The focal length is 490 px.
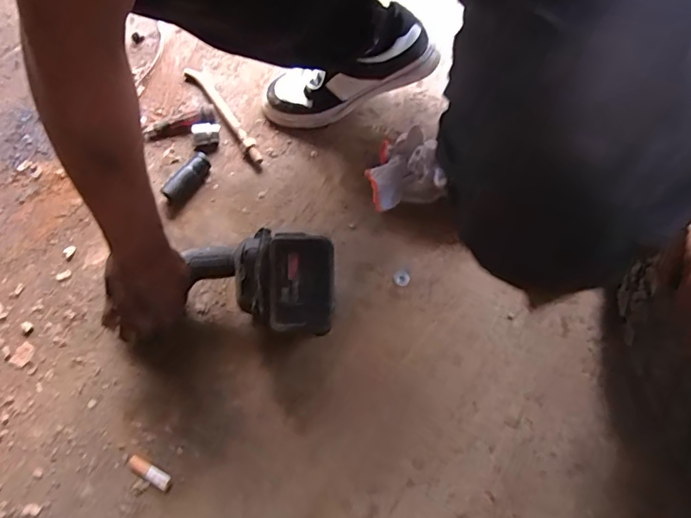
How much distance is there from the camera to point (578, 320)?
65.2 cm

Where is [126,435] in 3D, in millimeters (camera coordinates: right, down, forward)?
(-255, 200, 574)

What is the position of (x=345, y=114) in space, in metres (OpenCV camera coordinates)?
(-0.003, -0.222, 0.734)

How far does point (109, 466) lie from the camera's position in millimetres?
561

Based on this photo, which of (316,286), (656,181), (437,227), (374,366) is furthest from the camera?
(437,227)

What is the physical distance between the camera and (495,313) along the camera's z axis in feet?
2.14

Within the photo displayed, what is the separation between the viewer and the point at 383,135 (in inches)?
29.09

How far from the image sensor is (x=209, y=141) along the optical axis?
69.1 centimetres

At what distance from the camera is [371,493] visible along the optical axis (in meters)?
0.57

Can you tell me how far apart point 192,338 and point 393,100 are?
459 mm

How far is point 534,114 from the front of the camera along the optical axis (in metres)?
0.30

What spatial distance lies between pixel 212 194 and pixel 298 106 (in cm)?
18.2

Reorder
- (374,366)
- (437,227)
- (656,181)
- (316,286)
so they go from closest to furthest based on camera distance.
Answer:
1. (656,181)
2. (316,286)
3. (374,366)
4. (437,227)

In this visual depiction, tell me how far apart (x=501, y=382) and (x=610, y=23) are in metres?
0.43

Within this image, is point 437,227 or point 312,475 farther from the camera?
point 437,227

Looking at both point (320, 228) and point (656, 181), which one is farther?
point (320, 228)

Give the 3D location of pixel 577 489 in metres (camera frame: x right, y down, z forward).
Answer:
(0.236, 0.234, 0.592)

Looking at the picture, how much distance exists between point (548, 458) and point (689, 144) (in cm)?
41.0

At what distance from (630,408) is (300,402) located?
0.36 metres

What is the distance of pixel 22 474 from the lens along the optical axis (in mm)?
547

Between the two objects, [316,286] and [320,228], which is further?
[320,228]

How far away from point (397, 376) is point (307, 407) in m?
0.11

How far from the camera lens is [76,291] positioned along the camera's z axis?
0.62 m
